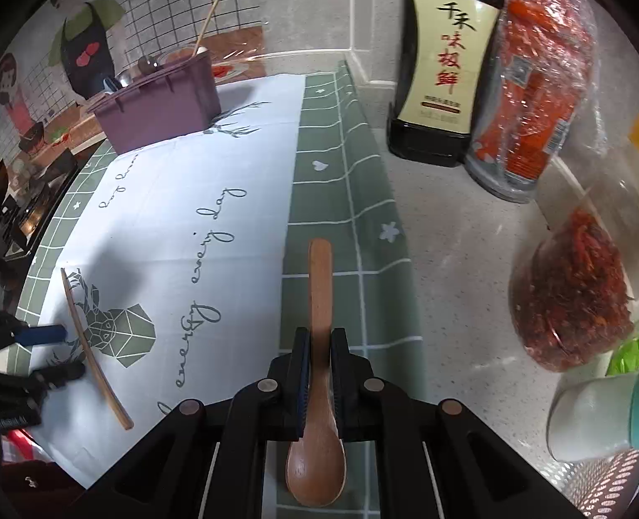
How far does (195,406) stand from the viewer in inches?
2.53

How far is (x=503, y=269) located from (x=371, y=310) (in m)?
0.12

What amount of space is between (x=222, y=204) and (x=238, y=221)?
2.8 cm

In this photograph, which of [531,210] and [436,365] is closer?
[436,365]

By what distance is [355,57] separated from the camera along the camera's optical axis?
29.8cm

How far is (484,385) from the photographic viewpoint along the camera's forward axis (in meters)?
0.12

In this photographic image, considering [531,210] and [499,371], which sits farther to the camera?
[531,210]

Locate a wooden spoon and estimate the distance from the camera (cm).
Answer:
(319, 382), 10.6 cm

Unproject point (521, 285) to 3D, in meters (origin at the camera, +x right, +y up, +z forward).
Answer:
(0.142, -0.016, 0.138)

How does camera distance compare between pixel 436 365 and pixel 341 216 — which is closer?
pixel 436 365

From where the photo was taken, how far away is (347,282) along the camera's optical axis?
0.513ft

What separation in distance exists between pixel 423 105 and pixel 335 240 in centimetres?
14.4

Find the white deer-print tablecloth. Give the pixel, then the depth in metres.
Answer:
(188, 186), 0.225 metres

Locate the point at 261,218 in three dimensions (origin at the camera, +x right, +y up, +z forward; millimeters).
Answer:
(-46, 32, 196)

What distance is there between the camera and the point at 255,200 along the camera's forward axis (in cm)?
20.7

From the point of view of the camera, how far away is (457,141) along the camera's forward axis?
201 mm

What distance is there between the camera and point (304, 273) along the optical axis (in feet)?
0.54

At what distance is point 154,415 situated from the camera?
117 millimetres

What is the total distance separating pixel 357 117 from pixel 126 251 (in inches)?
9.99

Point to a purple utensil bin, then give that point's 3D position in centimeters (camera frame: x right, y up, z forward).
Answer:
[163,103], at (-20.0, 20.3, 23.9)
